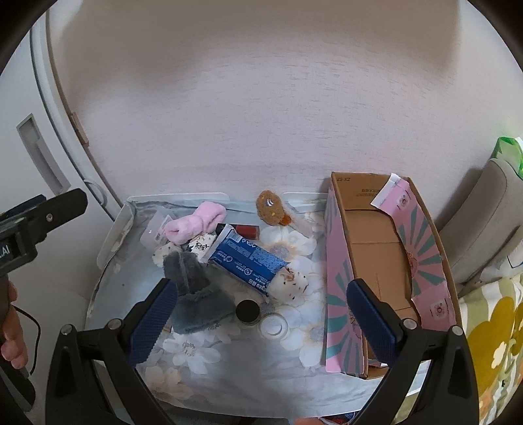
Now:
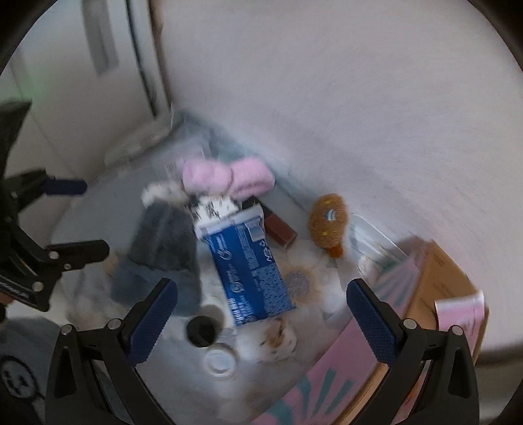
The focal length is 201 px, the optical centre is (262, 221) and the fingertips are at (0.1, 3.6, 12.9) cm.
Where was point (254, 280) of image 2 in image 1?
[254, 261]
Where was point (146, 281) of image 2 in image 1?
[194, 301]
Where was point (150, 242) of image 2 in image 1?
[181, 278]
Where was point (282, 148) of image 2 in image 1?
[217, 186]
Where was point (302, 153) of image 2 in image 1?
[230, 181]
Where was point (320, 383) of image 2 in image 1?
[337, 288]
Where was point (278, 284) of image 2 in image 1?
[268, 255]
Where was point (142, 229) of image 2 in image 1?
[170, 275]
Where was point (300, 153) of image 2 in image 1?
[229, 182]
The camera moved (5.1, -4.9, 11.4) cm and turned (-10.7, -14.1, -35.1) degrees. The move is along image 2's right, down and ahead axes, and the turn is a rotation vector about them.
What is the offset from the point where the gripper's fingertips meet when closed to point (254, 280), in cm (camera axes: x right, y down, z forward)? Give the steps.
Match in image 1: (254, 261)
Lens distortion: small
Without the rotation = (254, 261) rotated by (10.7, 14.1, 35.1) degrees = (290, 228)
Parallax in y = 228 - 280 = -52 px
Pixels from centre = 228 - 221 = 7 px
Depth = (focal length · move down - pixels from centre · move ahead) / parallax = (201 · (-4.9) - 7 · 11.4) / (-52) = (-984.9 - 79.8) / (-52) = -1064.7 / (-52) = 20.5 cm
Right of the camera ≈ -0.9 cm
Down from the camera ≈ 6.2 cm
Offset = (right, down, depth) - fingertips = (-0.9, 6.2, 20.5) - (0.1, 3.6, 12.9) = (-1.0, 2.6, 7.6) cm
If I closed now, would that point be between the fingertips? no
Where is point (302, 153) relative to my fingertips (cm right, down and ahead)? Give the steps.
Match in image 1: (230, 181)
Lens distortion: too large to triangulate
Estimated depth ≈ 25.7 cm
Right of the camera ≈ 5.4 cm
Down from the camera ≈ -9.1 cm
Offset = (right, down, depth) - fingertips = (5.4, -9.1, 25.7) - (0.1, 3.6, 12.9) = (5.3, -12.7, 12.8) cm
If I closed now, would that point be between the fingertips? no
